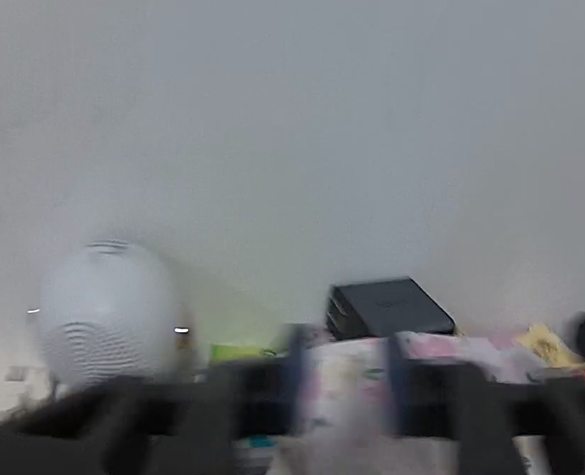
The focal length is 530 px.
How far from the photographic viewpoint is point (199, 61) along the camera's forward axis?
0.266m

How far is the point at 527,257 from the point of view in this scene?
1.175 feet

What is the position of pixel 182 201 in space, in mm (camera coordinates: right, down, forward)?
(-64, -20, 298)

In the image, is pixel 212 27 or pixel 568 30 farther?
pixel 568 30

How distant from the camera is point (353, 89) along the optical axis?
0.939 ft

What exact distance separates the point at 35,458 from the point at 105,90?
234 millimetres

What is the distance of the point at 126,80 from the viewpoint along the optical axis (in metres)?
0.263

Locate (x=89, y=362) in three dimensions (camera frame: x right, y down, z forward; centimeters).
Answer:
(-10.4, 6.4, 24.9)

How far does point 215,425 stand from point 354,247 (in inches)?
10.09

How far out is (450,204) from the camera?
1.077 ft

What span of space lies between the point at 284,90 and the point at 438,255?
0.152 meters

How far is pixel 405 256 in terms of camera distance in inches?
13.36

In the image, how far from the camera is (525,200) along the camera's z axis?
0.337 m

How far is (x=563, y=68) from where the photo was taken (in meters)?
0.299

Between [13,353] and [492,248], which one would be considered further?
[492,248]

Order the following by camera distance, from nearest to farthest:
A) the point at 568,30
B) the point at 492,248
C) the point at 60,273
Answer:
the point at 60,273
the point at 568,30
the point at 492,248

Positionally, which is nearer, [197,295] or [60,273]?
[60,273]

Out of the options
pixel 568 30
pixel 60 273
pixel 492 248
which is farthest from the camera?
pixel 492 248

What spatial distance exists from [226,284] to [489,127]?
0.629 ft

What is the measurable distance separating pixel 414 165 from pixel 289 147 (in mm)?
78

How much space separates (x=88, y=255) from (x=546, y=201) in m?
0.297

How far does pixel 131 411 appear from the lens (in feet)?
0.280

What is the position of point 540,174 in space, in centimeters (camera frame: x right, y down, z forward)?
(16.9, -4.3, 33.1)
